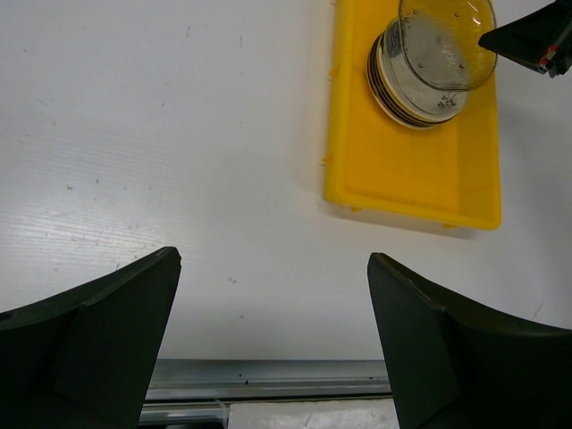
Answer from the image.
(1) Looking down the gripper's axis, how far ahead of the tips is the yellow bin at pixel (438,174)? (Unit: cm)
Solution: 29.3
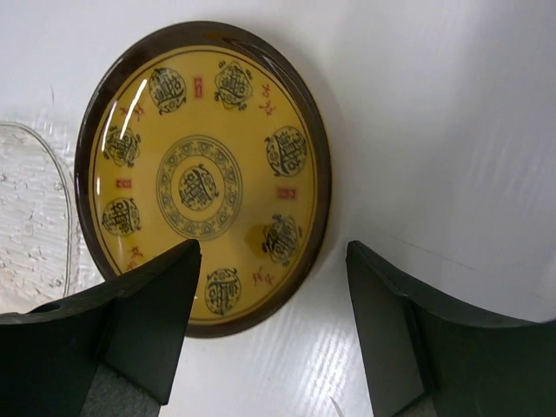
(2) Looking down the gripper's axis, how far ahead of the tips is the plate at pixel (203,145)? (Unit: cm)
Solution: 5.6
